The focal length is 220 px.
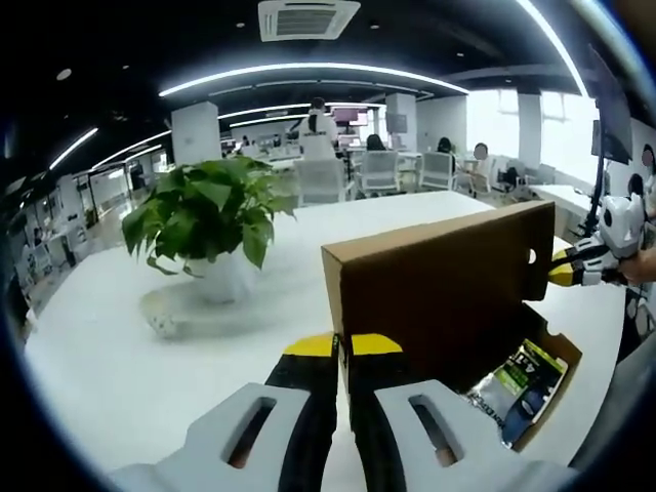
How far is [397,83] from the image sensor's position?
4.725 meters

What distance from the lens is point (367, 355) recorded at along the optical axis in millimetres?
85

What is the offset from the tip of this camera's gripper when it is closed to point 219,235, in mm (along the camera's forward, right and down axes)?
(209, -199, -54)

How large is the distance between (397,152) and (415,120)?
4440 millimetres

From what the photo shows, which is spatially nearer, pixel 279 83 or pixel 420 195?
pixel 420 195

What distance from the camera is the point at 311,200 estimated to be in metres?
2.199

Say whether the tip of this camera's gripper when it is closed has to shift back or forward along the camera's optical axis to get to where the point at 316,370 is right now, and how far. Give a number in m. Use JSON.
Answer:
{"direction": "back", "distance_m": 0.051}

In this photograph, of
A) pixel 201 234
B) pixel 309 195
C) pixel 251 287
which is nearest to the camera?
pixel 201 234

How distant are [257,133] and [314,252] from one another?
606.2 centimetres

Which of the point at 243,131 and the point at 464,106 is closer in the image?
the point at 464,106

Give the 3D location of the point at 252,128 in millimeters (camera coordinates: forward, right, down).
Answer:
(5312, -2427, -3092)

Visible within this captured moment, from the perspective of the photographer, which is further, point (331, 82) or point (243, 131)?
point (243, 131)

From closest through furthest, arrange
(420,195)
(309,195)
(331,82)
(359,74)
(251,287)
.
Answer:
(251,287) < (420,195) < (309,195) < (359,74) < (331,82)

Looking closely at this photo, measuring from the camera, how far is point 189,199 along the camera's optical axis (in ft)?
0.971

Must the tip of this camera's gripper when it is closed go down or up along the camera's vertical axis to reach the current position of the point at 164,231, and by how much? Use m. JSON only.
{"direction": "up", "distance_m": 0.060}

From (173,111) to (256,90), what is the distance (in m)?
2.278

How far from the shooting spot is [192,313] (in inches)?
14.96

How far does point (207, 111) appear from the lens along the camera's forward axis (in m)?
4.012

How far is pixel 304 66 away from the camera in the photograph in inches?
122.23

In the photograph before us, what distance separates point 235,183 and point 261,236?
0.114 metres

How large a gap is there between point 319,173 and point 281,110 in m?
4.722

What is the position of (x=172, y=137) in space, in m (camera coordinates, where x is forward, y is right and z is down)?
(3.711, -3.996, -2.402)

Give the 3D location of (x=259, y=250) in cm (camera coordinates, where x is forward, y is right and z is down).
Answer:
(32.0, -12.0, 2.1)

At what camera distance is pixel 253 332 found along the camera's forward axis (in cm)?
34.7

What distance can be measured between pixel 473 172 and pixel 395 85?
12.527 feet

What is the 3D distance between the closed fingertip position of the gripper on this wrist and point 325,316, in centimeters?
28.0

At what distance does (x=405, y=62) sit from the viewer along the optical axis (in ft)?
11.426
